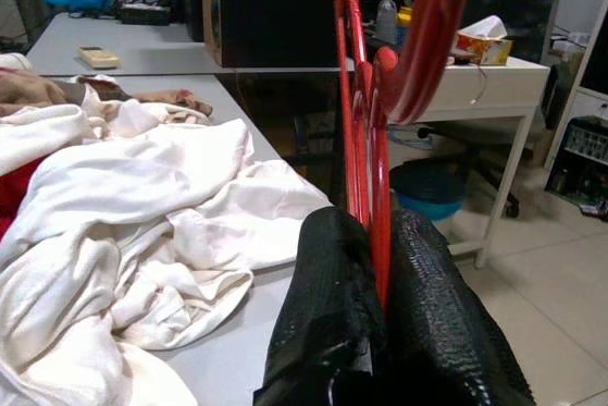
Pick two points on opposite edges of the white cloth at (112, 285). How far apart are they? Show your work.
Physical size ≈ 12.1 cm
Opposite edges: (8, 231), (205, 333)
Size in the image = √((205 − 8)² + (333 − 231)²) = 222 px
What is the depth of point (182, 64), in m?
0.892
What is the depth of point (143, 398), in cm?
21.3
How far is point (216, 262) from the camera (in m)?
0.306
